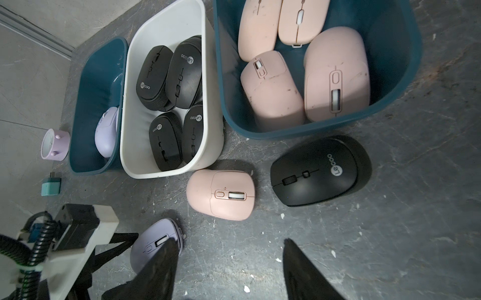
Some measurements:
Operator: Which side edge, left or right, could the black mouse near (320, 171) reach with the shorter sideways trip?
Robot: right
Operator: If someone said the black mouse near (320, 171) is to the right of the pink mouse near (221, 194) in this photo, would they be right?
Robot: yes
